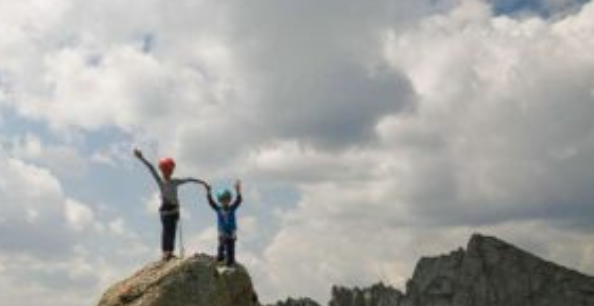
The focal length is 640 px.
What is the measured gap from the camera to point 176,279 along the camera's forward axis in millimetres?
16081

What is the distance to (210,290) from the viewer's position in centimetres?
1663

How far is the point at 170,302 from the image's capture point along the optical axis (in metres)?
15.5

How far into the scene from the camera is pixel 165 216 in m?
20.0

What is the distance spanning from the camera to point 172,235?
1974 cm

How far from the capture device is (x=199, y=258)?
1715 cm

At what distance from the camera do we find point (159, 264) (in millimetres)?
17269

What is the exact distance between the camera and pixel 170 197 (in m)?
20.0
